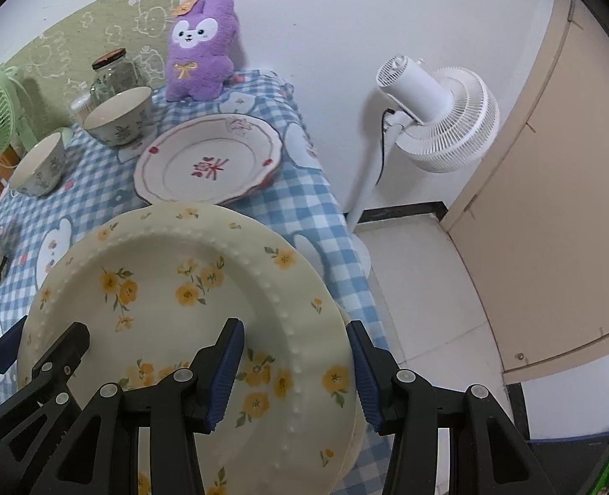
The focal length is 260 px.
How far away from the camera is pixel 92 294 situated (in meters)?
0.121

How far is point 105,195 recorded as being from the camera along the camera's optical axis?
0.877ft

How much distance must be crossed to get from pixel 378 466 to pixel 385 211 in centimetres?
111.4

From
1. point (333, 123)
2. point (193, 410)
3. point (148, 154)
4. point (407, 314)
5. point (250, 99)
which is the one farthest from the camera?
point (407, 314)

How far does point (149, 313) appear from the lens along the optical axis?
0.129 metres

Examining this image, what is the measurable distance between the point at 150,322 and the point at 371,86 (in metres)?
0.713

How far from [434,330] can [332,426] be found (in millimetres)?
1066

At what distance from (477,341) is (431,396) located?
3.973 ft

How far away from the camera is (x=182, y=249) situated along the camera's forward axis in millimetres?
135

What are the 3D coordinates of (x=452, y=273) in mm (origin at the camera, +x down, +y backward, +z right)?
(117, -1098, 718)

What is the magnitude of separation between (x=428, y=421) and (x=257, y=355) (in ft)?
0.272

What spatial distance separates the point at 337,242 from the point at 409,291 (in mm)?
917

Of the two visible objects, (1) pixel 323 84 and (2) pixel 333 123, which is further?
(2) pixel 333 123

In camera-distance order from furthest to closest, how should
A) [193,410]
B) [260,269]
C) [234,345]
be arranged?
[260,269]
[234,345]
[193,410]

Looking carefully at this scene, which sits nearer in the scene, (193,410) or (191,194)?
(193,410)

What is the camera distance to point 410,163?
0.905 metres

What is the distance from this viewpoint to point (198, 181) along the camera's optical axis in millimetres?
275

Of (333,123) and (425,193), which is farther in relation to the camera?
(425,193)

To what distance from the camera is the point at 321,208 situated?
26.9 centimetres

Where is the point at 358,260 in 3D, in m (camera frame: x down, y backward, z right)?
(0.013, -0.244, 0.051)

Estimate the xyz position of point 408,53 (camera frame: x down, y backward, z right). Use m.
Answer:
(-0.511, -0.495, 0.277)

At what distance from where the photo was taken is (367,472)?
14.3 cm

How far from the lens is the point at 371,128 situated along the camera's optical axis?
0.713m
